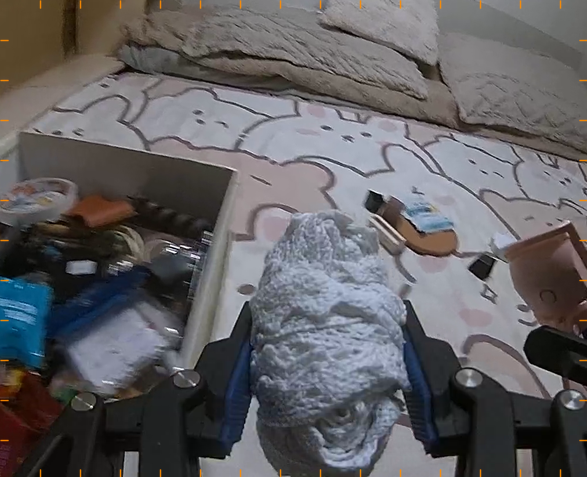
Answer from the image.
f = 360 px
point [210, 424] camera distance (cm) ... 7.1
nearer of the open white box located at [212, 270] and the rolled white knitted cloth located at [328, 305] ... rolled white knitted cloth
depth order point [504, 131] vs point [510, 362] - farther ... point [504, 131]
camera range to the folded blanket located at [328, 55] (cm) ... 84.1
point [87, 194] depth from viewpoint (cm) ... 32.4
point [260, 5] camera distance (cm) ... 109.4
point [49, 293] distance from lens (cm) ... 20.8
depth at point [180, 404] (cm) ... 7.1
